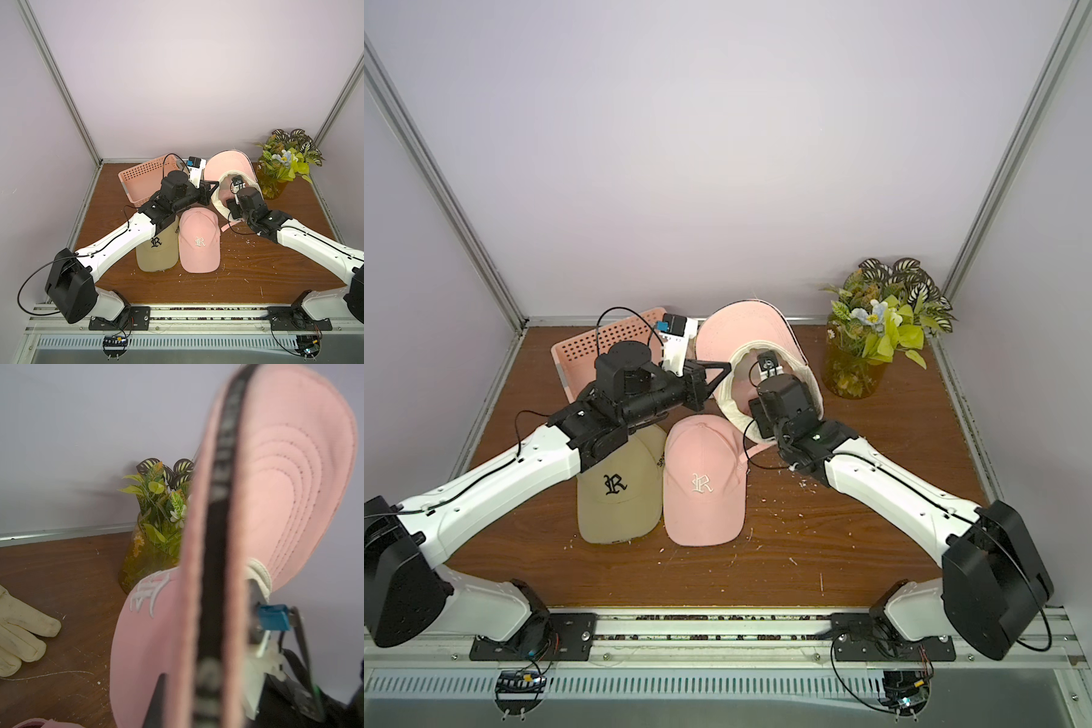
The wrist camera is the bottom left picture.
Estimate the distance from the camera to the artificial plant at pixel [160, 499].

39.3 centimetres

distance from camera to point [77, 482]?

45.3 centimetres

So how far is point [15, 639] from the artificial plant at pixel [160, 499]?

32.4 centimetres

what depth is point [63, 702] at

28.4 centimetres

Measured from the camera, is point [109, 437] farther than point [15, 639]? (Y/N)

Y

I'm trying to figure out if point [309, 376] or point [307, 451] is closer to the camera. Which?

point [309, 376]

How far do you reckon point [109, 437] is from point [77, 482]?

11.4 centimetres

